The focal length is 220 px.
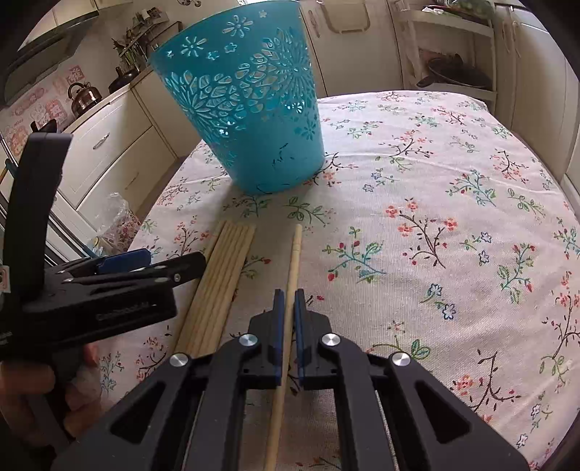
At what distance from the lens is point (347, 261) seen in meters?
0.138

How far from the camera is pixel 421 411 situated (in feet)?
0.136

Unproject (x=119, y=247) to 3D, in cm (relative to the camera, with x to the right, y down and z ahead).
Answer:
(-80.1, 1.9, 81.7)

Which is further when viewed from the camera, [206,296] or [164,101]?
[164,101]

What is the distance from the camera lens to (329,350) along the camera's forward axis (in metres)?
0.074

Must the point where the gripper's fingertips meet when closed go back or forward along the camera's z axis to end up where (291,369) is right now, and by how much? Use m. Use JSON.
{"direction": "back", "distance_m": 0.022}

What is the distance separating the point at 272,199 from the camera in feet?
0.647

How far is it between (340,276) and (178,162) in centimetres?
166.5

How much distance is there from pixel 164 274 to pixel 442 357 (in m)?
0.158

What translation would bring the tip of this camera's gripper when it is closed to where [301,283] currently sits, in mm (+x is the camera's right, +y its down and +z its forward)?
(6, -11, 9)

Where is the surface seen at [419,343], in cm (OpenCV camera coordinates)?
(6.7, 5.2, 9.3)

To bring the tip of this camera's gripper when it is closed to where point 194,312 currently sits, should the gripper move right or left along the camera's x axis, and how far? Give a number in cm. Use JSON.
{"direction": "left", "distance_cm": 6.9}

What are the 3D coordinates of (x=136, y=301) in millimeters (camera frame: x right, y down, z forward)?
(-72, 27, 83)

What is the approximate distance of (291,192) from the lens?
19.6 cm

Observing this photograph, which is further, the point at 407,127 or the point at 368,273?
the point at 407,127

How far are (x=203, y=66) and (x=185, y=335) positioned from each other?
0.180 metres

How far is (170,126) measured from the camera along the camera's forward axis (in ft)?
3.812

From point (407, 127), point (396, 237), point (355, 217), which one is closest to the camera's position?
point (396, 237)

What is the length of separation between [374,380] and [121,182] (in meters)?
1.434

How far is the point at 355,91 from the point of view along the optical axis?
2.739 ft

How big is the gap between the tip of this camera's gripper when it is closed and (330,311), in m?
0.023

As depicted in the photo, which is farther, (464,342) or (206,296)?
(206,296)

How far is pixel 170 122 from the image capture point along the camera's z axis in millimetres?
1137

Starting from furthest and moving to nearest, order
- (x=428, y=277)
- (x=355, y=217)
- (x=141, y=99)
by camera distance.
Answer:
(x=141, y=99), (x=355, y=217), (x=428, y=277)

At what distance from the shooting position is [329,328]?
8.9 cm

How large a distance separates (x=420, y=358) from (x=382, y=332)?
26 millimetres

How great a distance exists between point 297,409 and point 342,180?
0.174 meters
